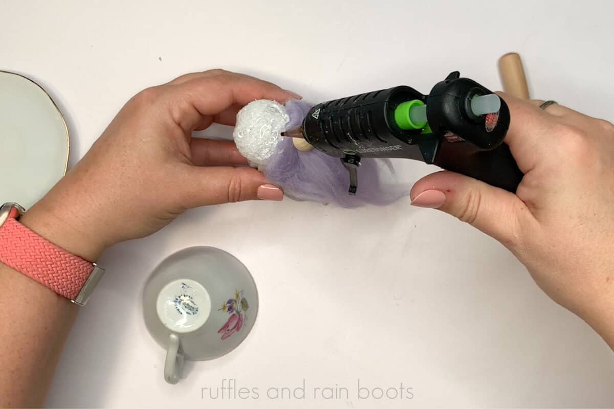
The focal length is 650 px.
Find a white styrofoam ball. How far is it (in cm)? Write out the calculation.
Location: (260, 131)
Opposite edges: (249, 163), (269, 100)
Apparent span = sqrt((269 - 249)^2 + (163 - 100)^2) = 66 px
Actual span: about 3.8 cm
Distance = focal length * actual span / apparent span = 650 * 3.8 / 66 = 37.4 cm
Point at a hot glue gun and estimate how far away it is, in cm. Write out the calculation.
Location: (418, 130)
Opposite edges: (282, 134), (503, 135)
Apparent span = sqrt((503 - 282)^2 + (135 - 134)^2) = 221 px
Actual span: about 10.0 cm
Distance = focal length * actual span / apparent span = 650 * 10.0 / 221 = 29.4 cm
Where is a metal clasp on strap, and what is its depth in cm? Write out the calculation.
Location: (89, 286)
Opposite edges: (77, 304), (100, 267)
Apparent span = sqrt((100 - 77)^2 + (304 - 267)^2) = 44 px
Actual span: about 2.6 cm
Distance = focal length * actual span / apparent span = 650 * 2.6 / 44 = 38.4 cm
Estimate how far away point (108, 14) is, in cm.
44.4
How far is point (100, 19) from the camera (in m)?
0.443
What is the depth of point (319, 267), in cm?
42.4
